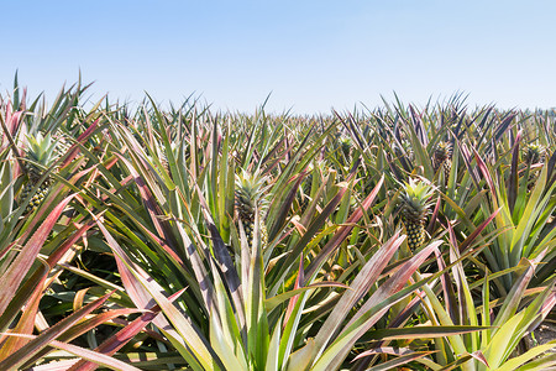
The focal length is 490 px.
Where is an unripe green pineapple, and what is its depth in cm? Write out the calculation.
Position in the image: (37, 166)
Endpoints: (31, 212), (45, 135)
Size in the image = √((45 - 31)² + (212 - 135)²) = 78 px
Physical size ≈ 26.1 cm
Distance = focal length · physical size / size in the image = 490 · 26.1 / 78 = 164.0 cm
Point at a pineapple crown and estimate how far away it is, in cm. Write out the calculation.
Position in the image: (251, 191)
Endpoints: (247, 171), (253, 212)
Size in the image = √((253 - 247)² + (212 - 171)²) = 41 px
Physical size ≈ 12.5 cm
Distance = focal length · physical size / size in the image = 490 · 12.5 / 41 = 149.4 cm
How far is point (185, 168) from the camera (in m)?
1.526
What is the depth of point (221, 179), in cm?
144.6
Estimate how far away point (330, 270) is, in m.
1.501
